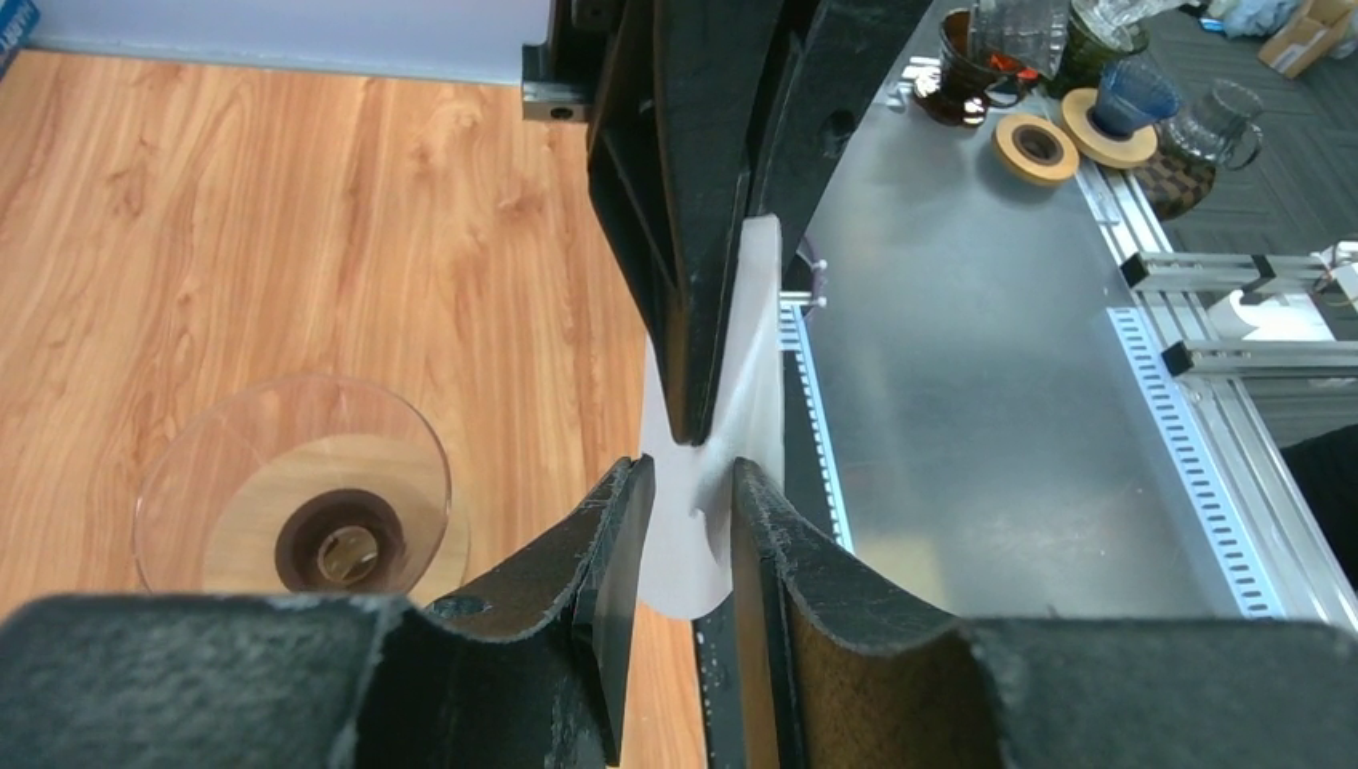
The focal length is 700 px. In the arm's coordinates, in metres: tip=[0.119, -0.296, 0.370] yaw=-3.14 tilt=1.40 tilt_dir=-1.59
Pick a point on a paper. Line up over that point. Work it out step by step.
Paper: at (686, 556)
Going straight down, the gripper lands at: (661, 533)
Gap right in the picture ≈ 0.007 m
Gap up in the picture ≈ -0.006 m
Picture right, in the arm's axes = (cos(yaw), sin(yaw)) = (cos(-3.14), sin(-3.14)) = (-1.000, -0.002)
Picture up, in the arm's axes = (-sin(yaw), cos(yaw)) = (0.002, -1.000)
Move = gap right × picture right + gap up × picture up = 0.007 × (-1.000, -0.002) + (-0.006) × (0.002, -1.000) = (-0.007, 0.006) m
Goal = tip + move = (0.119, -0.296) + (-0.007, 0.006) = (0.112, -0.290) m
Length of the move = √((-0.007)² + 0.006²) = 0.009 m
Already lined up (within 0.02 m)? 0.009 < 0.02, so yes
